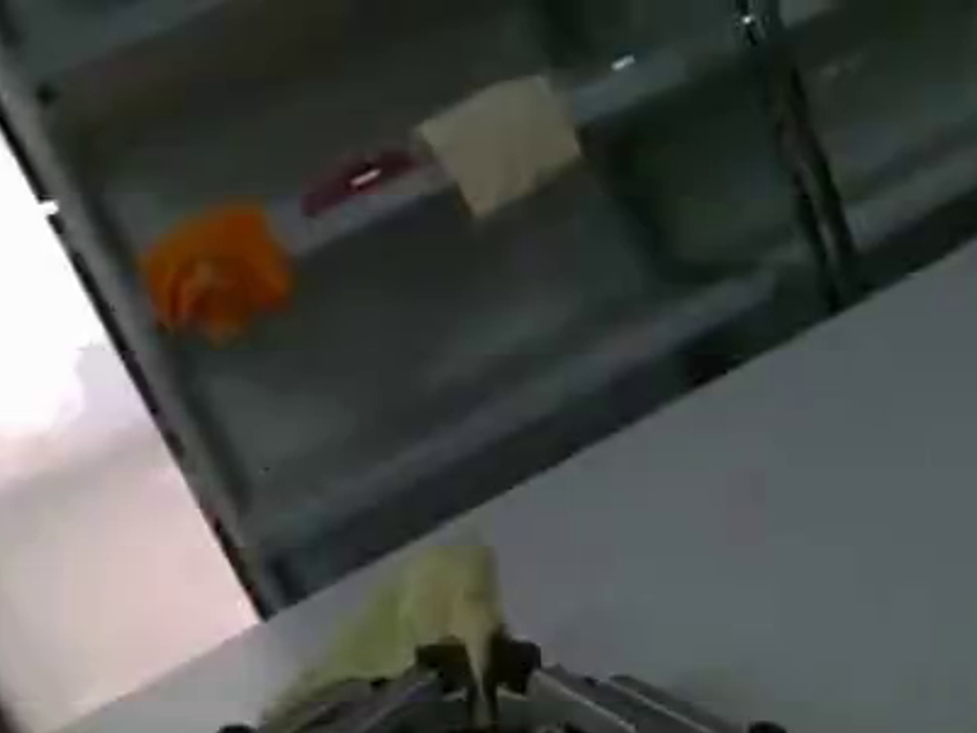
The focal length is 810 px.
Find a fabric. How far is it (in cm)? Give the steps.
Position in the image: (503, 142)
Edge pixels: (448, 174), (564, 110)
Apparent span = √((564 - 448)² + (174 - 110)²) = 132 px
Physical span ≈ 19.8 cm
Distance from the camera = focal length × physical span / apparent span = 810 × 19.8 / 132 = 121.5 cm
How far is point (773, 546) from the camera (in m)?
0.392
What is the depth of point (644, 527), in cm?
47.7
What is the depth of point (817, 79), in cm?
164.1
